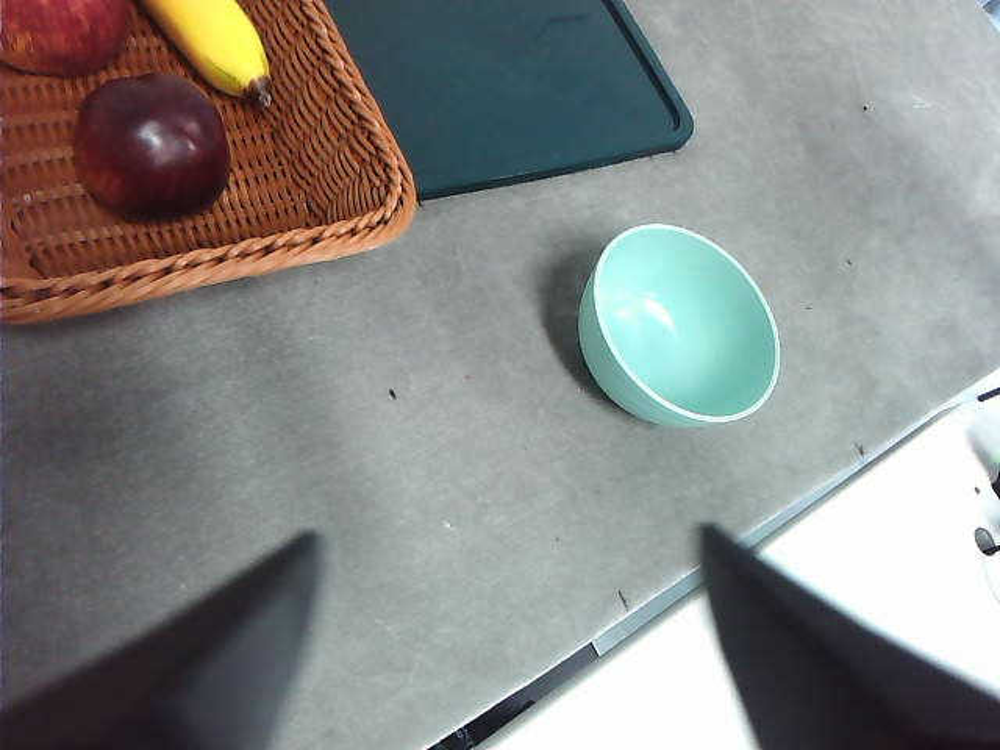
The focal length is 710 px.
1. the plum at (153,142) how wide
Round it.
6 cm
